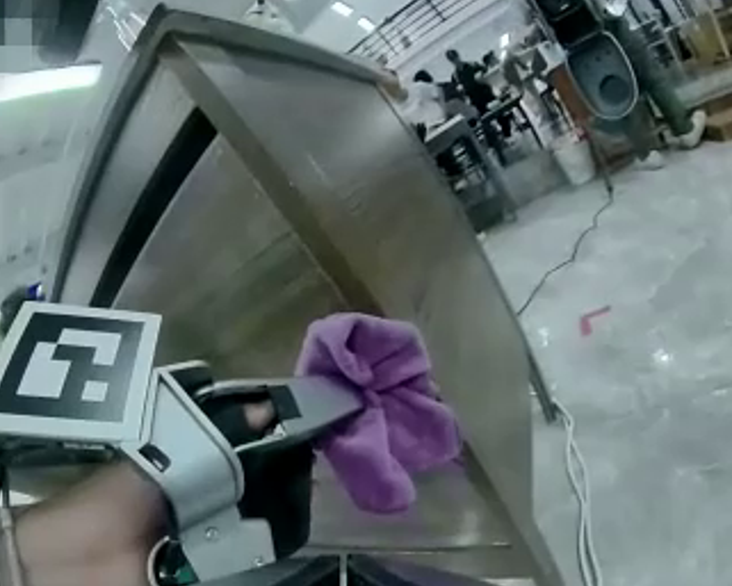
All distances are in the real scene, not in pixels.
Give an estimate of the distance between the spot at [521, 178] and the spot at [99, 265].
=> Approximately 108.8 inches.
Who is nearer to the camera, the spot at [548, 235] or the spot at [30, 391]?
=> The spot at [30, 391].
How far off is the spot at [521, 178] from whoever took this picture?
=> Approximately 99.5 inches.
